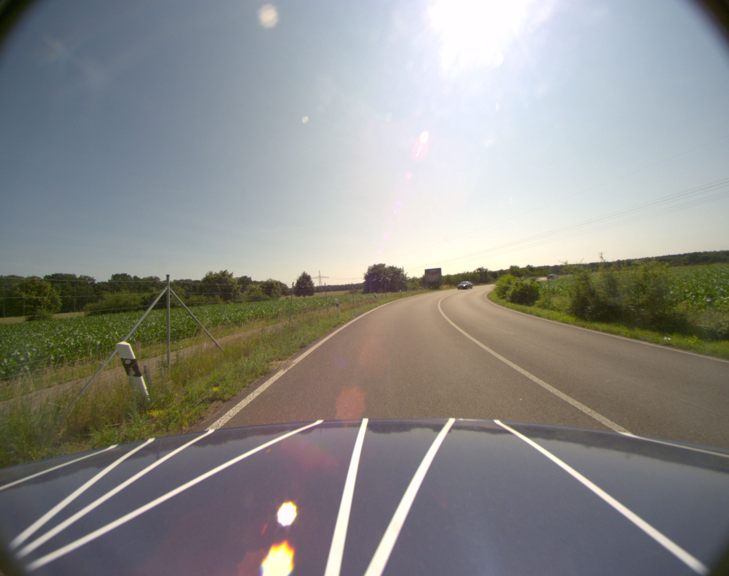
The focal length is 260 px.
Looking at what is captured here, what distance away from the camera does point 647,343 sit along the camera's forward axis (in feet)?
22.8

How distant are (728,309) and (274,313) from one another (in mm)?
23338

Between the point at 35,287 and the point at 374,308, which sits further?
the point at 35,287

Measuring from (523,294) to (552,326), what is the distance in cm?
920

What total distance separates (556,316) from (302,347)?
12199mm

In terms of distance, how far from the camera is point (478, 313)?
14518 mm

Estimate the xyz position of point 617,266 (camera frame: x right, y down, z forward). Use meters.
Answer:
(9.79, -0.95, 9.97)

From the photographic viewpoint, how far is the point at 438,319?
488 inches

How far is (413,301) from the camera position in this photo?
2458 cm

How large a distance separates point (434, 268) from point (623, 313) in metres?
42.7

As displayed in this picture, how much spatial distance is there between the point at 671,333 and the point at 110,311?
184 feet

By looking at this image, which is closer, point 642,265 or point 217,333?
point 642,265

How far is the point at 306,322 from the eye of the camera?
11143mm

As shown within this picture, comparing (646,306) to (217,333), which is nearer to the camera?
(646,306)

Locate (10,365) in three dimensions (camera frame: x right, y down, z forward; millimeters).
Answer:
(-10508, 2210, 7564)

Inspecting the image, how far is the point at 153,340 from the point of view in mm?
11244

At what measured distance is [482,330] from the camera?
9.43 meters

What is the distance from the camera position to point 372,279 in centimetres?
7380

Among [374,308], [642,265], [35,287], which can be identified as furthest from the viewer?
[35,287]

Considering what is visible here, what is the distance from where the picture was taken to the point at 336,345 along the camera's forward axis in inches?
292

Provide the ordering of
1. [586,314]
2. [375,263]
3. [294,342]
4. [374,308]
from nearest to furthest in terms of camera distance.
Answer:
1. [294,342]
2. [586,314]
3. [374,308]
4. [375,263]

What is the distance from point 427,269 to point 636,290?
43.9m

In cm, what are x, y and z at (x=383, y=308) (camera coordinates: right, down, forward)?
(126, 128, 1832)
